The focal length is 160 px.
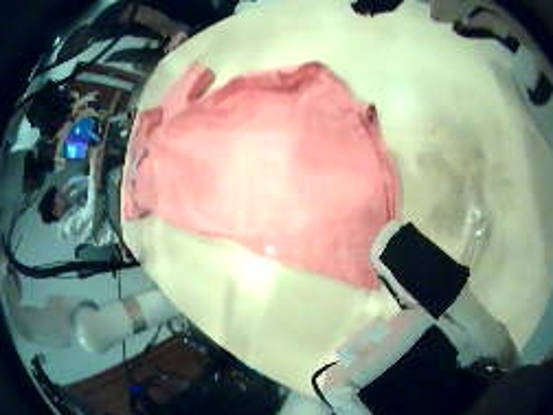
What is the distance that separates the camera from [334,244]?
15.5 centimetres

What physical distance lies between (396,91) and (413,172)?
3.81 inches

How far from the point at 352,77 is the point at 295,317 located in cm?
31.0

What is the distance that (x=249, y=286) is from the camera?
0.223 m

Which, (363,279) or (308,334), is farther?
(308,334)

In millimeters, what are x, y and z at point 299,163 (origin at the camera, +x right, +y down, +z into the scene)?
(25, -49, 182)

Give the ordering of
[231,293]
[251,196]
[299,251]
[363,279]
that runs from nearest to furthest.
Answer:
[363,279] → [299,251] → [251,196] → [231,293]

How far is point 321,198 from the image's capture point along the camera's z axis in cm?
16.5

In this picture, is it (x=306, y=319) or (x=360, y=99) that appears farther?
(x=306, y=319)

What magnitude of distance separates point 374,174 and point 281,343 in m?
0.257

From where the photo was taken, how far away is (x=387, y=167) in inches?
5.38

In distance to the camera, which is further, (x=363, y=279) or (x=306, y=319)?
(x=306, y=319)

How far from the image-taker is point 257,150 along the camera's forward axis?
21.0 centimetres

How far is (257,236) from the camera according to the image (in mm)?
198

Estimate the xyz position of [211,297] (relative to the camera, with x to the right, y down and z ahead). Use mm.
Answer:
(-121, 159, 264)

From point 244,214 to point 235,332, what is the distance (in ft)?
0.708

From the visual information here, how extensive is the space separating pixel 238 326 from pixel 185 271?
0.504ft

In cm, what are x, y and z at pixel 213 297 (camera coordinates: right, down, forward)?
(-11.5, 15.7, 26.1)

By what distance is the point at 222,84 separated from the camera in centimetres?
25.5

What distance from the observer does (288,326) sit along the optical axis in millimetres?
192

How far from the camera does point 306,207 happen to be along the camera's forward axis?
6.81 inches

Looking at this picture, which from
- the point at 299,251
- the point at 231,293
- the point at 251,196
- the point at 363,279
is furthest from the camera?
the point at 231,293

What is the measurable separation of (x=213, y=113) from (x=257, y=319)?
12.40 inches
